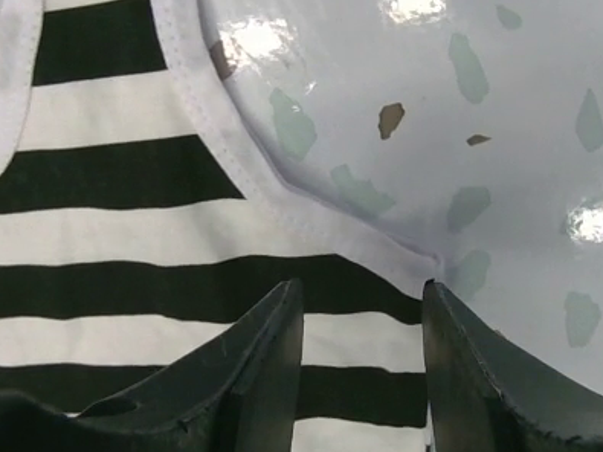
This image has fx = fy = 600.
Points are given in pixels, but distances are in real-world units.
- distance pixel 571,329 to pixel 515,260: 2.6 centimetres
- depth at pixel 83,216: 19.7 centimetres
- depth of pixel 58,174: 19.4 centimetres
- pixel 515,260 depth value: 16.0 centimetres
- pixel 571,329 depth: 16.2 centimetres
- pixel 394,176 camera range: 16.2 centimetres
